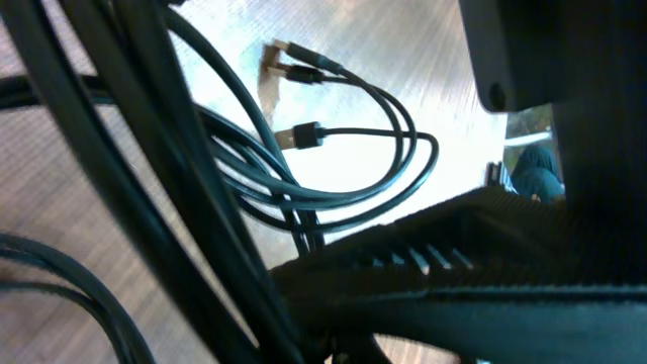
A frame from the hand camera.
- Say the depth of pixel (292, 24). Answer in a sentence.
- Measured from the camera, pixel (292, 24) is 22.3 cm away.
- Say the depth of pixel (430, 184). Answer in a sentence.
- Measured from the camera, pixel (430, 184) is 35.4 cm away.
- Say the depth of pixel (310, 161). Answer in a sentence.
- Measured from the camera, pixel (310, 161) is 22.3 cm away.
